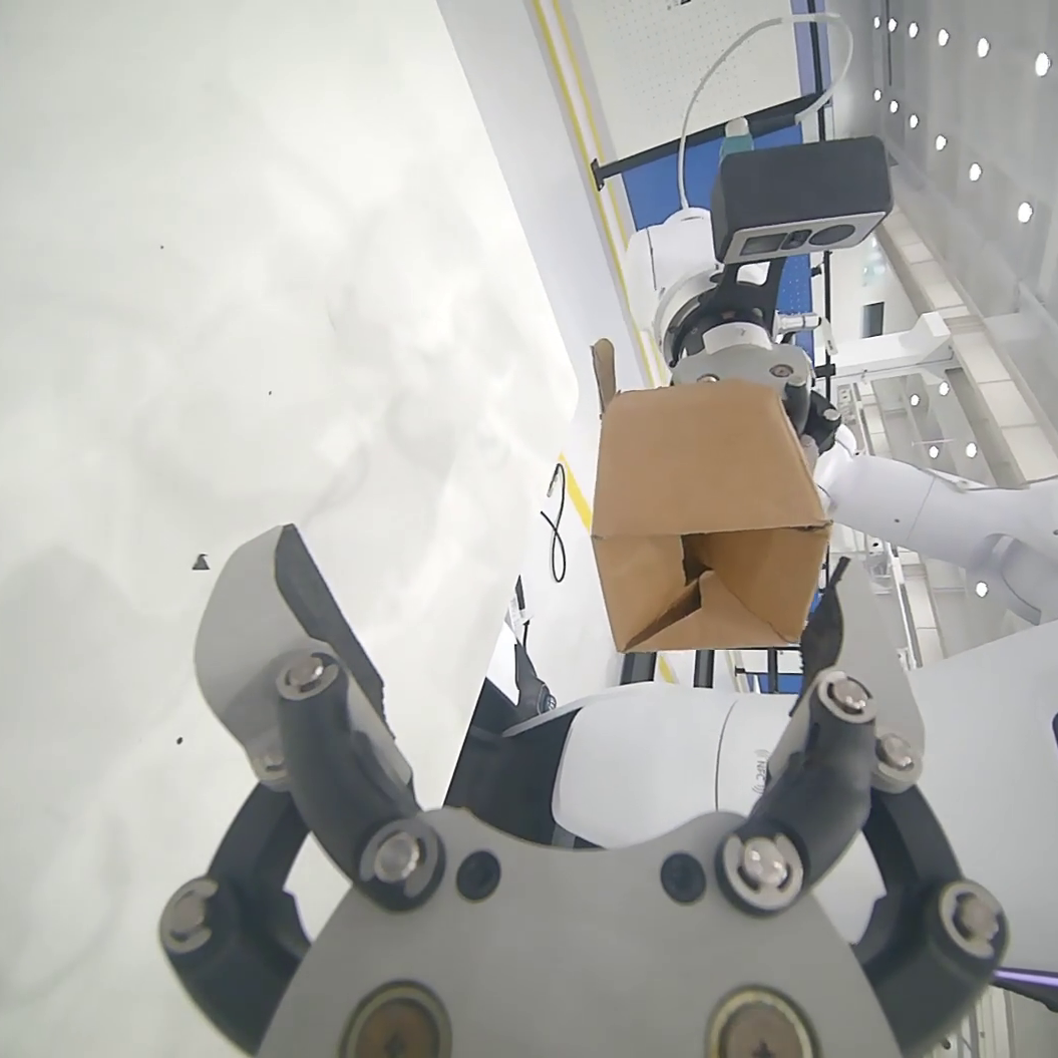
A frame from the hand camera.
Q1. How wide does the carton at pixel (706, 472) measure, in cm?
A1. Approximately 7.9 cm.

